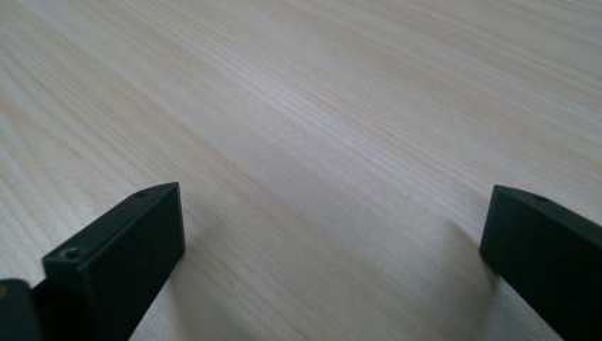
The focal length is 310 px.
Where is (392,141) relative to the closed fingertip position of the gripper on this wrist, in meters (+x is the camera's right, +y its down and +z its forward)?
(0.025, -0.017, 0.003)

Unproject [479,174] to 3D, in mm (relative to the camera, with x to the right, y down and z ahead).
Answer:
(63, 1, 109)

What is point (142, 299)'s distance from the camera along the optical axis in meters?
0.062

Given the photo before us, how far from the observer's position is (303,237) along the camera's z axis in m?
0.099

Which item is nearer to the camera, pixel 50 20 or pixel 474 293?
pixel 474 293

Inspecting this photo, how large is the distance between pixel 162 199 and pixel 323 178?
56 millimetres

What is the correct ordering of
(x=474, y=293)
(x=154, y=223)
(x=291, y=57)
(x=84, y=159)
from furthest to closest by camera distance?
(x=291, y=57)
(x=84, y=159)
(x=474, y=293)
(x=154, y=223)

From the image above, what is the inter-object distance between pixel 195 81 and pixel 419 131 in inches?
3.65

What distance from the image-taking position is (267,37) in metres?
0.141

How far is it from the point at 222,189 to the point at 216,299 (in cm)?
3.5

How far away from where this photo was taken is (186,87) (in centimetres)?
12.7

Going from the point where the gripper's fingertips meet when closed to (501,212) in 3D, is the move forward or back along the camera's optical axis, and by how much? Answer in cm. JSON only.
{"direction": "back", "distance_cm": 3.5}

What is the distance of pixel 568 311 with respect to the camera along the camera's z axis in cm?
6.1

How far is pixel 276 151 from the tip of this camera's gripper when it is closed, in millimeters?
22

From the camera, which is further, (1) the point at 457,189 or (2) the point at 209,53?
(2) the point at 209,53

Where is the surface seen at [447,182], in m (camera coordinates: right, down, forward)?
(0.052, 0.004, 0.108)

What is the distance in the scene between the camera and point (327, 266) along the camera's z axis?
3.75 inches

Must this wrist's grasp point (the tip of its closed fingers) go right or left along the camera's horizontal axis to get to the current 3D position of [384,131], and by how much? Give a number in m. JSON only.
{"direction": "right", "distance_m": 0.023}

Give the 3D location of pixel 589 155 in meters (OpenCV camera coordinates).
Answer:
(0.105, -0.005, 0.112)

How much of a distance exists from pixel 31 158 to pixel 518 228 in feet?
0.513

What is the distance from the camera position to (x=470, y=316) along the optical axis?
0.089 meters

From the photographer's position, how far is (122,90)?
0.127m

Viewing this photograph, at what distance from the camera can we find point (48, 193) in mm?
106

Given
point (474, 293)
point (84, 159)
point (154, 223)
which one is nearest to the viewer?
point (154, 223)

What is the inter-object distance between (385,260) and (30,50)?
173 millimetres

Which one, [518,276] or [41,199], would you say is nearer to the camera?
[518,276]

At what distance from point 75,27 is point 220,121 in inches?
3.63
